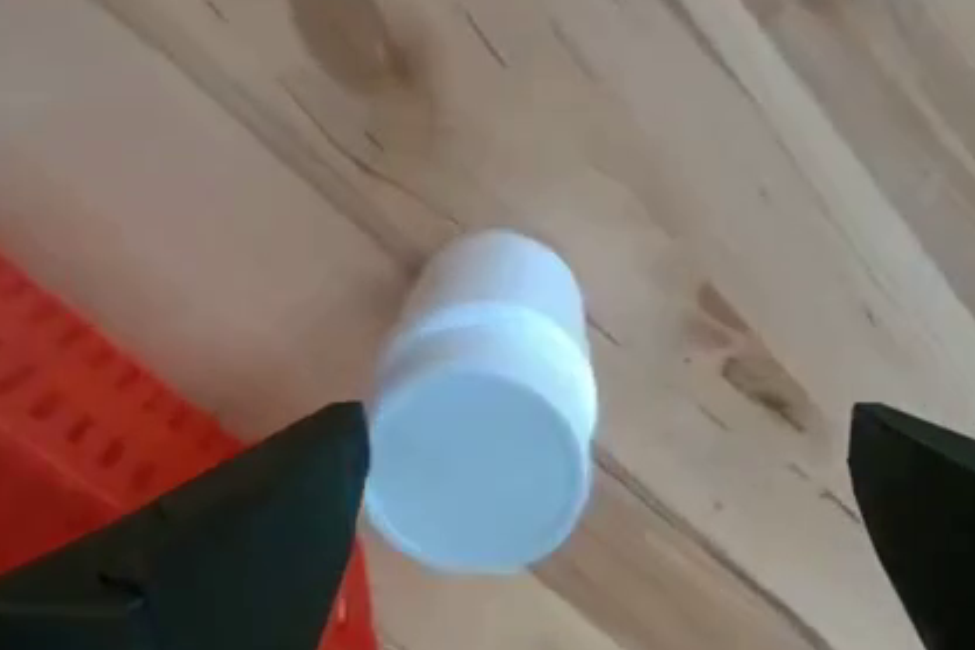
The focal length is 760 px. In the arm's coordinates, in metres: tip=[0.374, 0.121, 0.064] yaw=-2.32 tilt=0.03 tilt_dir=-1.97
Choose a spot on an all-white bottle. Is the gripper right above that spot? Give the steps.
All-white bottle: pixel (482, 405)
Spot straight below the gripper: (600, 345)
Offset right in the picture ≈ -0.019 m
Offset up in the picture ≈ 0.004 m
Picture right, in the arm's axes = (cos(yaw), sin(yaw)) = (cos(-2.32), sin(-2.32)) = (-0.681, -0.732)
Picture up, in the arm's axes = (-sin(yaw), cos(yaw)) = (0.732, -0.681)
Move = offset right × picture right + offset up × picture up = -0.019 × (-0.681, -0.732) + 0.004 × (0.732, -0.681) = (0.016, 0.011) m
Target = tip + move = (0.374, 0.121) + (0.016, 0.011) = (0.390, 0.132) m
Length of the move = √(0.016² + 0.011²) = 0.019 m
Lined up (within 0.02 m)? 0.019 < 0.02, so yes
